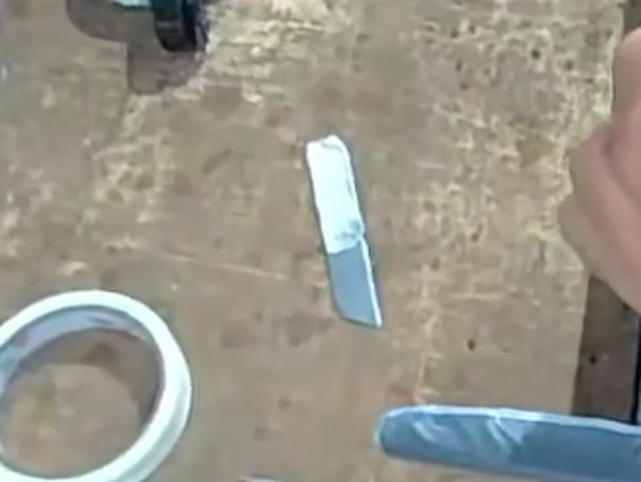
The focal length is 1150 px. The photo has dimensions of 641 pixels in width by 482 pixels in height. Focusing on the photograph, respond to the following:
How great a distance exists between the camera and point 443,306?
0.511 meters

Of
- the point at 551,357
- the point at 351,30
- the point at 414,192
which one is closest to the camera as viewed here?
the point at 551,357

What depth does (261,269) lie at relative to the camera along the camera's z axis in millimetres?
536

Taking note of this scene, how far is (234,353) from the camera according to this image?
1.686 feet

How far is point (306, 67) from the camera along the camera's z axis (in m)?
0.595

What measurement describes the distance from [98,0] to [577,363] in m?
0.326

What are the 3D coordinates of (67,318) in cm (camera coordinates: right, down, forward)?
(-11.1, 3.4, 51.9)

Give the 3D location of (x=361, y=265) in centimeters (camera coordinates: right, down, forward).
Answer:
(1.9, 1.1, 53.2)

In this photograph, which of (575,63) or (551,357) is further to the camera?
(575,63)

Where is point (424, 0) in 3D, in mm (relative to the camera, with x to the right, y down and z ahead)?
(55, -126, 609)

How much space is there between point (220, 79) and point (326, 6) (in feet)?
0.230

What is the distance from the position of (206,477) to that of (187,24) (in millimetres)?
243

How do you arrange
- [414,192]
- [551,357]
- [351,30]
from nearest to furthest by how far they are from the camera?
[551,357] → [414,192] → [351,30]

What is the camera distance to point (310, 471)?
48.0 centimetres

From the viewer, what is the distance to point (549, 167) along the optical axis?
541 millimetres

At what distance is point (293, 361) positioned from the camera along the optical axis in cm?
51.0

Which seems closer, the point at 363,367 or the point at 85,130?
the point at 363,367

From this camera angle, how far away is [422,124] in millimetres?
568

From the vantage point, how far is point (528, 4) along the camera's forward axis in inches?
23.67

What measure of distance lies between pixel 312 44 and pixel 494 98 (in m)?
0.101

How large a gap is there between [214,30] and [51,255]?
0.150 m

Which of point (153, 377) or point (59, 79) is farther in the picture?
point (59, 79)

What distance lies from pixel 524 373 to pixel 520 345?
13 mm
